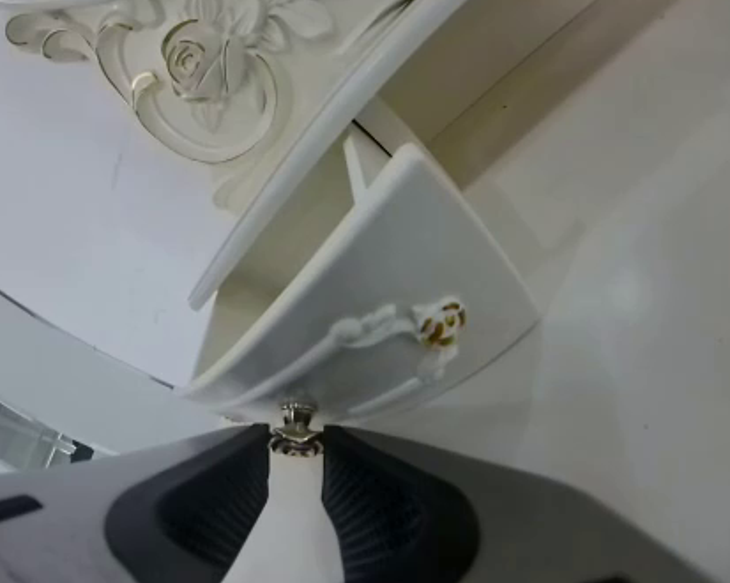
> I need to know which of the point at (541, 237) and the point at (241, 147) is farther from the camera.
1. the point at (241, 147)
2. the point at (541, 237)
1
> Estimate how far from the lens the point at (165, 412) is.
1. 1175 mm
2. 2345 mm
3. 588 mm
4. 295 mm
3
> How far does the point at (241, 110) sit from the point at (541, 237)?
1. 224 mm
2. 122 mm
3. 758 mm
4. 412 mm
1
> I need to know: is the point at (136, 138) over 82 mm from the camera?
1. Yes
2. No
1
